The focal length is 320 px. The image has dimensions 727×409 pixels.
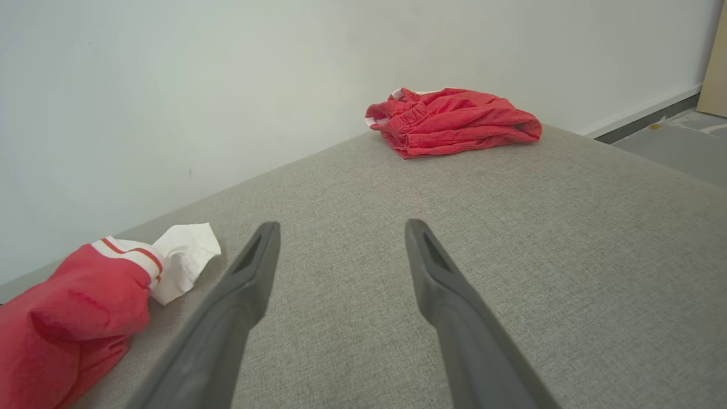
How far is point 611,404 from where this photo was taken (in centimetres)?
13.4

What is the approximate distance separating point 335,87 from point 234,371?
589mm

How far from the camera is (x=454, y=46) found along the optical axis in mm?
626

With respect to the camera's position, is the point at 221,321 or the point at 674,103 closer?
the point at 221,321

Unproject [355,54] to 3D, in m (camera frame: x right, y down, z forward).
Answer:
(-0.016, -0.274, 0.585)

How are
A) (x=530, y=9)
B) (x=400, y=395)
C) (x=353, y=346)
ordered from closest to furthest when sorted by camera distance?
1. (x=400, y=395)
2. (x=353, y=346)
3. (x=530, y=9)

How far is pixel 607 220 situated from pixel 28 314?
37.3 cm

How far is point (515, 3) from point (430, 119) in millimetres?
459

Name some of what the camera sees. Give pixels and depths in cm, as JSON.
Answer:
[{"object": "garment", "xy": [71, 326], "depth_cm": 17.7}]

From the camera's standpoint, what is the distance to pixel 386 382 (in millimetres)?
165

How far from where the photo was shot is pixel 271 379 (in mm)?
180

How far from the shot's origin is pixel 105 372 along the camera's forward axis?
20.6 centimetres

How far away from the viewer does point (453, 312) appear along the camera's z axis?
0.076 meters

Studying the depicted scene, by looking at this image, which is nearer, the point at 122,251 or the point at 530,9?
the point at 122,251

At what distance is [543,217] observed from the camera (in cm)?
23.7

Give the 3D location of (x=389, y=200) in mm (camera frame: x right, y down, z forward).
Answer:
(24, -4, 297)

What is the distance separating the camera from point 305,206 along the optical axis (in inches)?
12.85

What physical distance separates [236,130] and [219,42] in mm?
144
